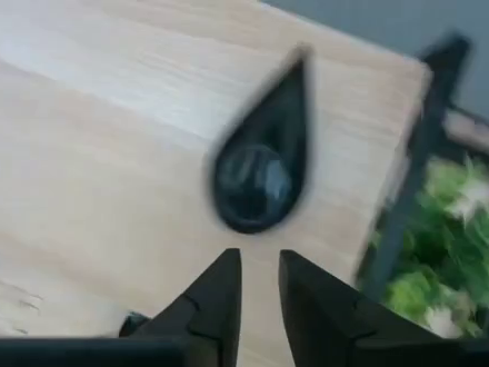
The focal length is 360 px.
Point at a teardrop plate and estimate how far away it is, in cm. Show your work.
Location: (258, 167)
Opposite edges: (223, 144), (308, 144)
Size in pixels = 308 - 223 = 85 px
Actual size ≈ 4.3 cm
Depth = focal length · actual size / size in pixels = 360 · 4.3 / 85 = 18.2 cm
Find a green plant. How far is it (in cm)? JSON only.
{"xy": [453, 250], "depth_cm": 21.5}
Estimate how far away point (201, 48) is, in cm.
20.9
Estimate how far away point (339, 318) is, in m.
0.07
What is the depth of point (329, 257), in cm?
20.2
